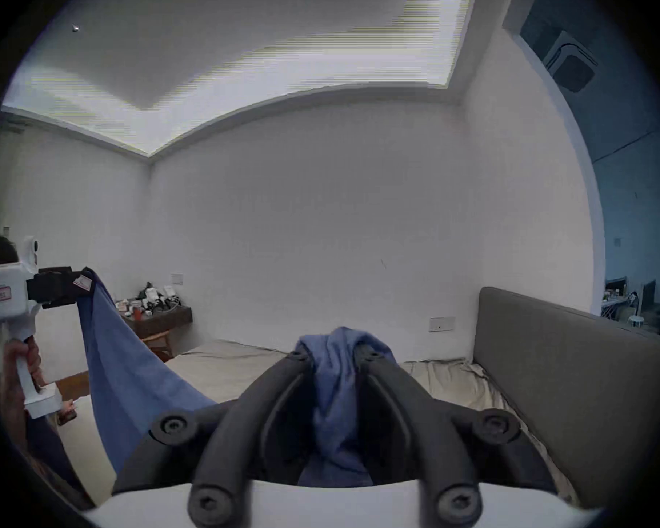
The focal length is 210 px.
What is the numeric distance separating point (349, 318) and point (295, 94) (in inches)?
64.91

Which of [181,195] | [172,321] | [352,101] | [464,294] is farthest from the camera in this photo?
[181,195]

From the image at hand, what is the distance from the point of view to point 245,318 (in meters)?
1.458

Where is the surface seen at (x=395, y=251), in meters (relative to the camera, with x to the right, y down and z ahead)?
(0.399, -0.076, 1.220)

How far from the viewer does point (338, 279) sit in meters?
1.299

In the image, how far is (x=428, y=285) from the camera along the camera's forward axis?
1.182m

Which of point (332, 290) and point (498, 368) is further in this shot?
point (332, 290)

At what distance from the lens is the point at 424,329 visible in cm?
119.1

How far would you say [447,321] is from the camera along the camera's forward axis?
1.157m

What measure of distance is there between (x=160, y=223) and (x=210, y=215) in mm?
803

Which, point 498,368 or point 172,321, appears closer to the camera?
point 498,368

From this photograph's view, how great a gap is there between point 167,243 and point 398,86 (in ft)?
7.935

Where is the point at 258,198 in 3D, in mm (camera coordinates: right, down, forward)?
(-528, -477, 1406)

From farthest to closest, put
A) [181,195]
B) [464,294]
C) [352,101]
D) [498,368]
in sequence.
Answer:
[181,195] > [352,101] > [464,294] > [498,368]

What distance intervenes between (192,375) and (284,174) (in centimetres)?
144.7

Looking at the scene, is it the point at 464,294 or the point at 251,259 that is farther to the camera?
the point at 251,259

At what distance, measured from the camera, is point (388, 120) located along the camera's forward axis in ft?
3.918

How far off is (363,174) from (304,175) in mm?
396

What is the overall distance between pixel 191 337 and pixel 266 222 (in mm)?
1336

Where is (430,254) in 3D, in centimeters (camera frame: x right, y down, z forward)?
(61.6, -5.5, 117.5)

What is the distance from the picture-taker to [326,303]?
4.330 feet

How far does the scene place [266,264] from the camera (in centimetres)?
140.3

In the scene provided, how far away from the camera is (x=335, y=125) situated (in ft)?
4.173
